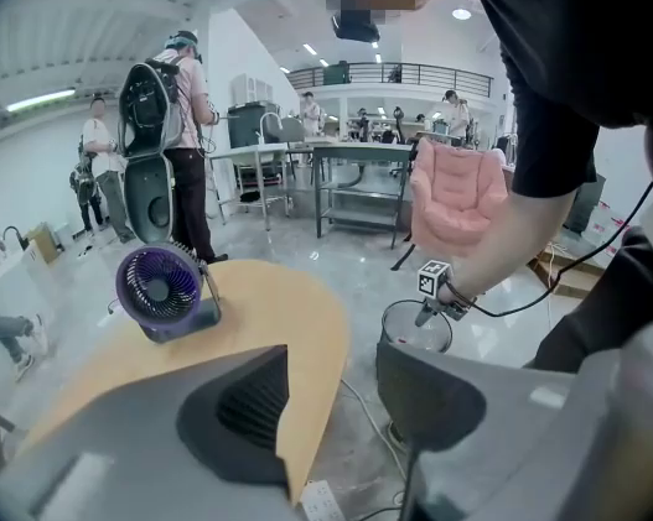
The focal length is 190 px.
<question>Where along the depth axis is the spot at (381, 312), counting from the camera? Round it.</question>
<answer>About 94 centimeters.</answer>
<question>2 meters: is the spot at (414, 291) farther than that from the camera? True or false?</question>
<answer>False.</answer>
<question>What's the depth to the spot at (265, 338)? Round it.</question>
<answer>About 32 centimeters.</answer>
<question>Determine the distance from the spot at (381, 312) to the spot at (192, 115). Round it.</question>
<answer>About 144 centimeters.</answer>
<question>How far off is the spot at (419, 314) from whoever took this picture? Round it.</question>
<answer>About 51 centimeters.</answer>
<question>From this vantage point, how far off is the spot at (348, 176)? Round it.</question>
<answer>About 161 centimeters.</answer>
